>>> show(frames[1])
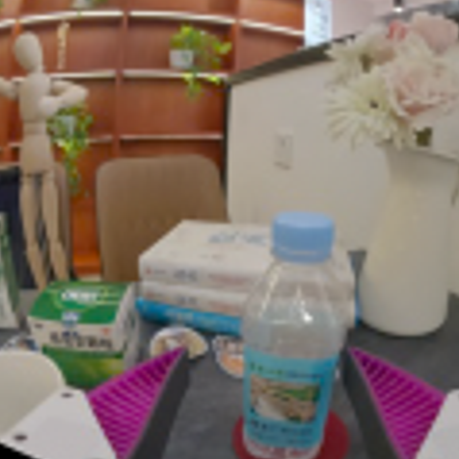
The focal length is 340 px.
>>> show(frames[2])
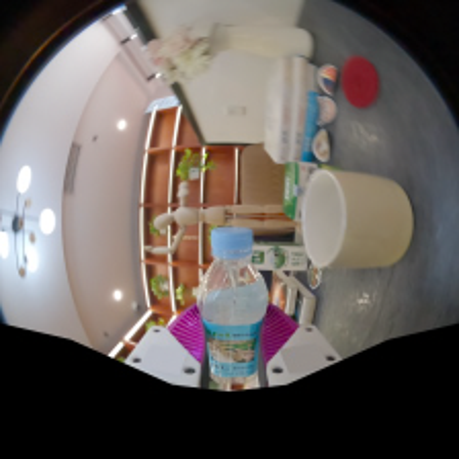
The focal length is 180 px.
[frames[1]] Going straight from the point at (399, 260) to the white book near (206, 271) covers 20.4 cm.
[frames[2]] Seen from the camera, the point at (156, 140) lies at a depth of 237.7 cm.
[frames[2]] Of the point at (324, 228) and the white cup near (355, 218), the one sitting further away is the point at (324, 228).
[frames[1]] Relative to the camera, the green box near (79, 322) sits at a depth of 24.4 cm.
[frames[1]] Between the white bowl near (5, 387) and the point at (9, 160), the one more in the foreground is the white bowl near (5, 387).
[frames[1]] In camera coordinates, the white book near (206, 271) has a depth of 34.8 cm.
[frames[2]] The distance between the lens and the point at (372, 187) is 9.9 cm.
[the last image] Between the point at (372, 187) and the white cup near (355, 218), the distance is 3.5 cm.
